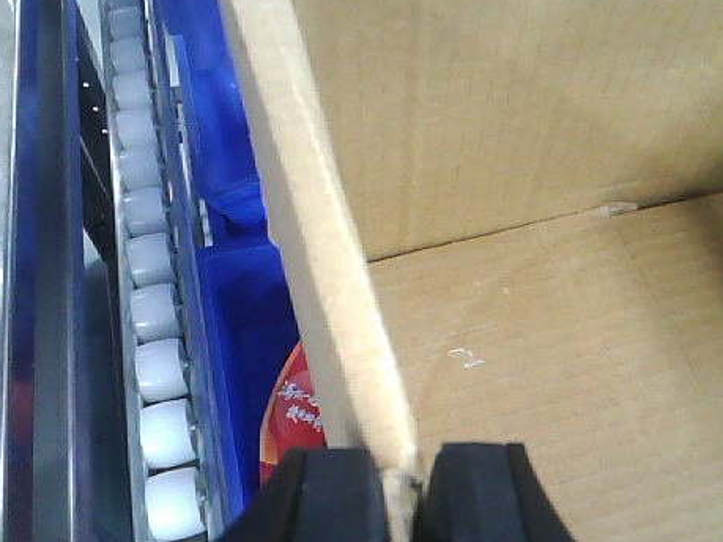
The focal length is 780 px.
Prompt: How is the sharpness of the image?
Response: The image is somewhat soft and grainy, with little fine detail.

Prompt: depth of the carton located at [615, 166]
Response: 338 millimetres.

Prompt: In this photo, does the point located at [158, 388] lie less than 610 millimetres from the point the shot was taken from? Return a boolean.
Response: True

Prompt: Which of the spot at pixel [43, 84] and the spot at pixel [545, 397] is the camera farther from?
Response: The spot at pixel [43, 84].

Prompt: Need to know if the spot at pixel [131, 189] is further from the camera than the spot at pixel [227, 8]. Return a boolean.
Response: True

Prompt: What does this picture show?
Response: A close view of an open cardboard box with dark gripper tips at its edge, beside a row of white rollers in a metal rail and blue plastic bins, one with a red item in it.

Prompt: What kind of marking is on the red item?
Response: White printed lettering

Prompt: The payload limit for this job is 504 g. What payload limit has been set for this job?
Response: 504 g

